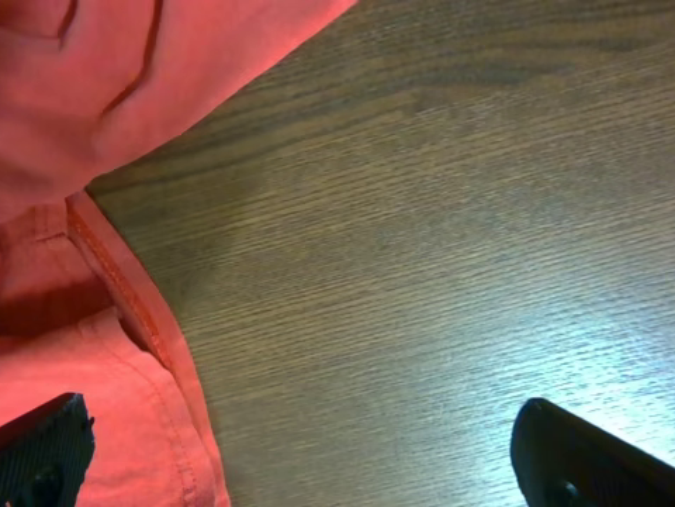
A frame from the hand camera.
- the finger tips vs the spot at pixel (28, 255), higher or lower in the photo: lower
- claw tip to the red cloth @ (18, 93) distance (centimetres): 19.1
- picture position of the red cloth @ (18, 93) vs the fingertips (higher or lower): higher
